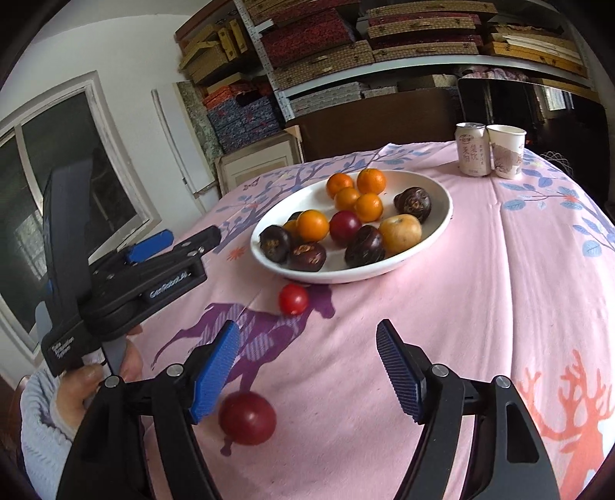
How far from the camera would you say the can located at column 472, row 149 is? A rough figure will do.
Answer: 29 centimetres
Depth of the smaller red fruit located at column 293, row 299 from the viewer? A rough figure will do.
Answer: 21 centimetres
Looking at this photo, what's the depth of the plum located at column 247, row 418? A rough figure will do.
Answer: 12 centimetres
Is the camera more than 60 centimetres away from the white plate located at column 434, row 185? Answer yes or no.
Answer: No
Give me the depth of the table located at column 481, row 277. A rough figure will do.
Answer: 17 centimetres
